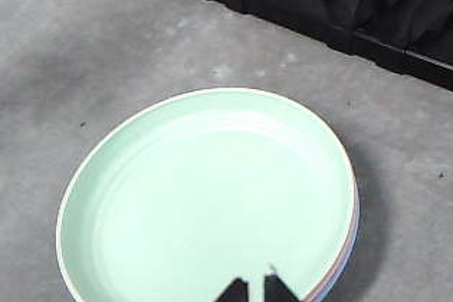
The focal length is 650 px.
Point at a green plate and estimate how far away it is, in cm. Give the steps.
Position in the image: (223, 184)
Edges: (56, 238), (355, 195)
Span in the image = √((355 − 56)² + (238 − 195)²) = 302 px
Physical span ≈ 20.2 cm
Depth = focal length × physical span / span in the image = 650 × 20.2 / 302 = 43.5 cm
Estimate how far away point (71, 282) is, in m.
0.417
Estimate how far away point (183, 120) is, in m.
0.492
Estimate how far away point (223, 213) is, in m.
0.454
